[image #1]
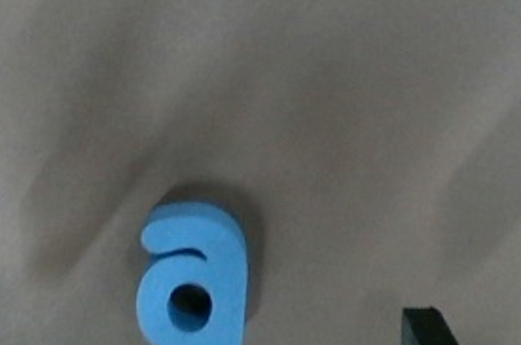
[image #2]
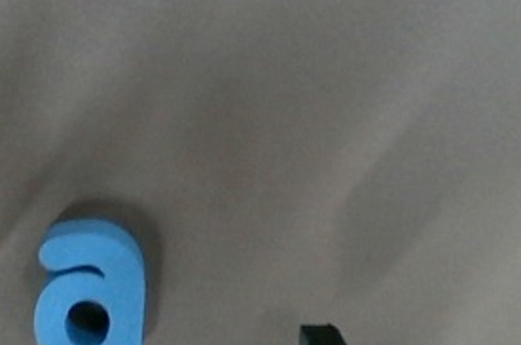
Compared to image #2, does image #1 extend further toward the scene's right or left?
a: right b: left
b: left
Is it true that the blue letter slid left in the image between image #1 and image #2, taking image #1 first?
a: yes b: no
a: yes
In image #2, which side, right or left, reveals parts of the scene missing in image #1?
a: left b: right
b: right
